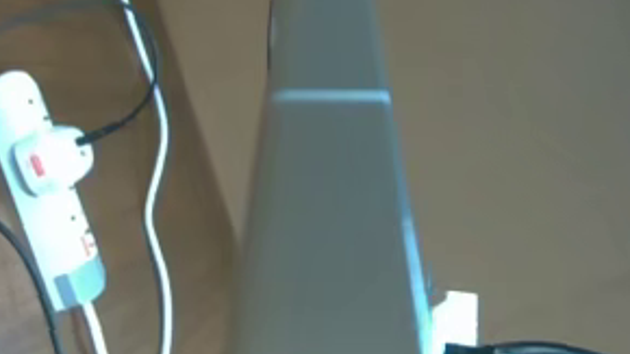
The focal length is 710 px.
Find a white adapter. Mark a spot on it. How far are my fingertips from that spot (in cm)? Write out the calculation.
Where the fingertips would meet: pixel (318, 346), depth: about 9.5 cm
White adapter: pixel (46, 161), depth: about 55.1 cm
Ahead = object depth - fingertip depth = 55.1 - 9.5 = 45.6 cm
Right of the fingertips: about -21.8 cm
Down from the fingertips: about 1.7 cm
Distance = sqrt(ahead^2 + right^2 + down^2) = sqrt(45.6^2 + (-21.8)^2 + 1.7^2) = 50.6 cm
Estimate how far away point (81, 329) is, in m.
0.60
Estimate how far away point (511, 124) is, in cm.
89.3
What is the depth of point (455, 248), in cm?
91.4
